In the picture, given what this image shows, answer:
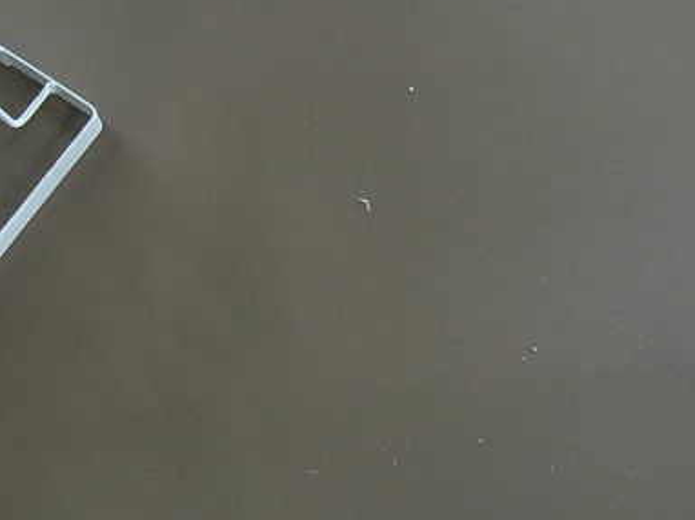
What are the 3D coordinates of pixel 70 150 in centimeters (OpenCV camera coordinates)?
(-12.5, -5.0, 37.7)

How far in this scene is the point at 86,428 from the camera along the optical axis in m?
0.360

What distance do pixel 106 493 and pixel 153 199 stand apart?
0.432 feet

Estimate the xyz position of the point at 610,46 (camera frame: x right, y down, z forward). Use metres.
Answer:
(0.132, -0.108, 0.431)

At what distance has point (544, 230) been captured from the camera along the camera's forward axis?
403 mm

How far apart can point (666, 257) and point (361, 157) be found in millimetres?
152

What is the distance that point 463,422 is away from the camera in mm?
377

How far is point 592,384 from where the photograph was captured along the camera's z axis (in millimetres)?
387

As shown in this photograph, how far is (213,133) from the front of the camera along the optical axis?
39.8 centimetres

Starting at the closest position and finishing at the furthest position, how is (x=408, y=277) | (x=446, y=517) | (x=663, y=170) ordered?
(x=446, y=517) → (x=408, y=277) → (x=663, y=170)

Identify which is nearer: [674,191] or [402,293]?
[402,293]

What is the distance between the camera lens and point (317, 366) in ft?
1.236

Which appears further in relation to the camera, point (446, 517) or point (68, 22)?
point (68, 22)

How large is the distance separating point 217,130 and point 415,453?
0.175 metres

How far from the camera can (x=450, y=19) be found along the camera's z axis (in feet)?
1.397

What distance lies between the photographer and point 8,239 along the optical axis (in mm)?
372

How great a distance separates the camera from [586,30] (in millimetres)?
432

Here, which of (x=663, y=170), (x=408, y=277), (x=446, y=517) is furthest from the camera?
(x=663, y=170)

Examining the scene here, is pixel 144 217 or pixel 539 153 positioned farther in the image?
pixel 539 153

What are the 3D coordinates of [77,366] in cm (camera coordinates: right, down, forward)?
(-11.8, 4.6, 36.6)

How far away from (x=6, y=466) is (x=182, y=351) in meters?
0.087

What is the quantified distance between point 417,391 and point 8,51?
0.796 ft

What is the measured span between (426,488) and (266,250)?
12.7 cm
